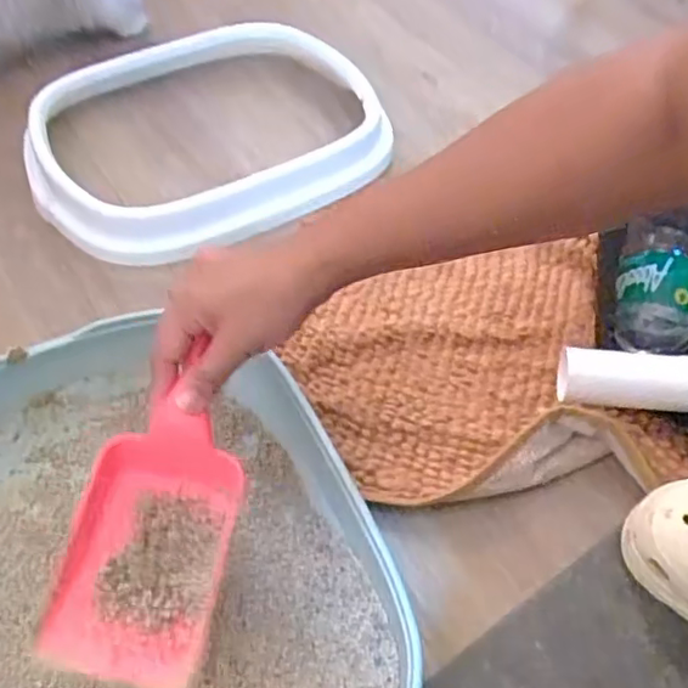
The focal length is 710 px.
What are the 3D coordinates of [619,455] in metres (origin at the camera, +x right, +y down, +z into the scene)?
(0.220, 0.089, 0.565)

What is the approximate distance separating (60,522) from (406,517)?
0.262 m

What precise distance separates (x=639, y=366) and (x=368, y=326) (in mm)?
236

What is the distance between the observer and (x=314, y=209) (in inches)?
28.82

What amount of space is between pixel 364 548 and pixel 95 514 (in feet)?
0.618

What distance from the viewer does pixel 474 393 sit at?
617 millimetres

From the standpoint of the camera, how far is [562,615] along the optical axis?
49.9cm

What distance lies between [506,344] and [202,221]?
31.4cm

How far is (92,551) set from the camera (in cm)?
40.4

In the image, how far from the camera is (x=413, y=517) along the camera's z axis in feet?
1.781

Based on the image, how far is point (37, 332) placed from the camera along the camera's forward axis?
0.656m

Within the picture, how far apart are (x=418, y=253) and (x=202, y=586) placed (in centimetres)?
22.5

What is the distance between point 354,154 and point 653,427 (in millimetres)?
397

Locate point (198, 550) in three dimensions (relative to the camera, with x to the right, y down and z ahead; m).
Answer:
(-0.085, 0.120, 0.414)

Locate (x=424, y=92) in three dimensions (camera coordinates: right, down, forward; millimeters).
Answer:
(103, -321, 904)

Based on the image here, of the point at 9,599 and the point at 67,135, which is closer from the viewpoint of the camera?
the point at 9,599

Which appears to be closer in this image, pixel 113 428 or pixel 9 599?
pixel 9 599

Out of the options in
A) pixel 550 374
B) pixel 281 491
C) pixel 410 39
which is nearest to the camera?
pixel 281 491

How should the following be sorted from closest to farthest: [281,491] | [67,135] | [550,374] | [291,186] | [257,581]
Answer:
[257,581]
[281,491]
[550,374]
[291,186]
[67,135]

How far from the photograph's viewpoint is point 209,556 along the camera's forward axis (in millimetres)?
413

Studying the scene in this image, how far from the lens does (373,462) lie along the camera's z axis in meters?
0.573

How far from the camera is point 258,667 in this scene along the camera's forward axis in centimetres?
44.4

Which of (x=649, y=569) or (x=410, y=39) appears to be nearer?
(x=649, y=569)
